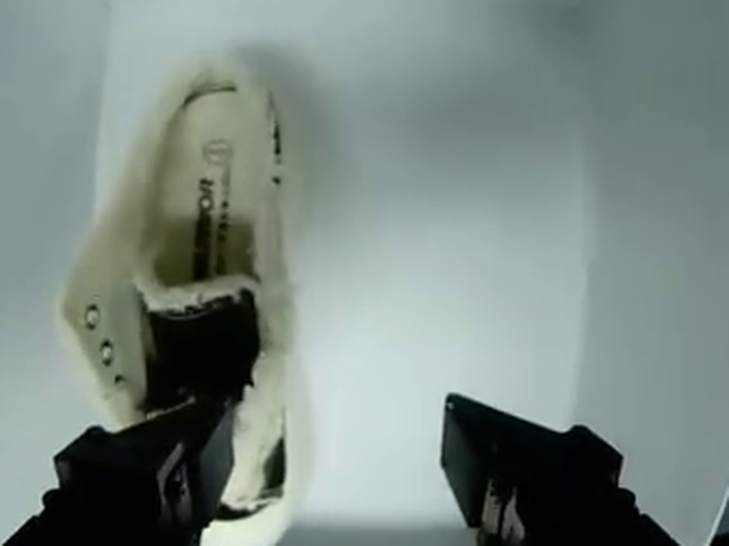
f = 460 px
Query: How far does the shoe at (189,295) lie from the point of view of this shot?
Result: 15.9 cm.
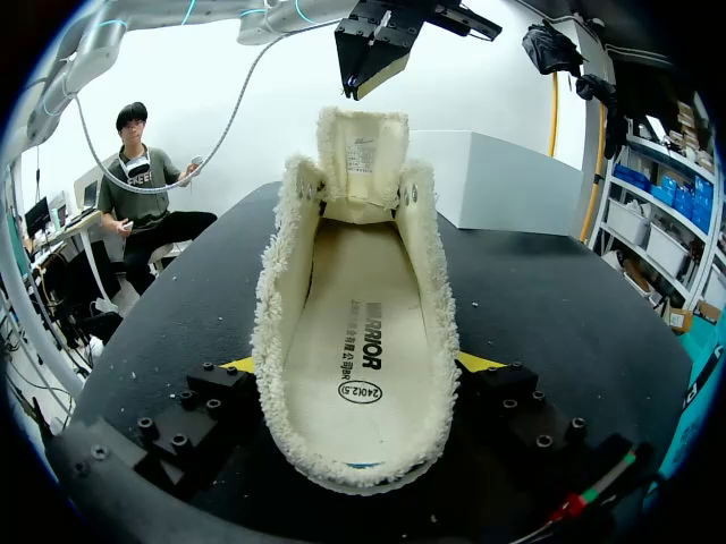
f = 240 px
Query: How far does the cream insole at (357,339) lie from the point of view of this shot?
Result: 11.3 cm.
